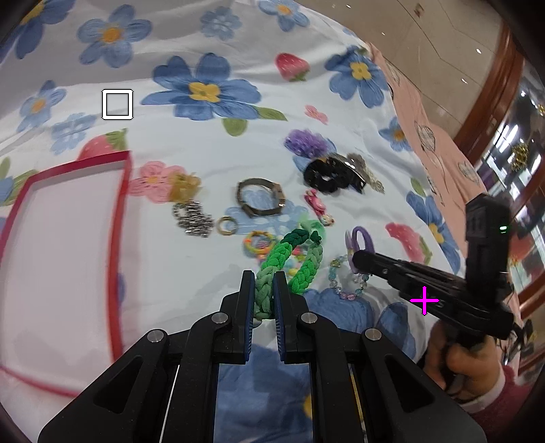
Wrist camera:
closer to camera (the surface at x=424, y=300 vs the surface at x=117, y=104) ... The surface at x=424, y=300
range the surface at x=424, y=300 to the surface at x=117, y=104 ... 21.4 inches
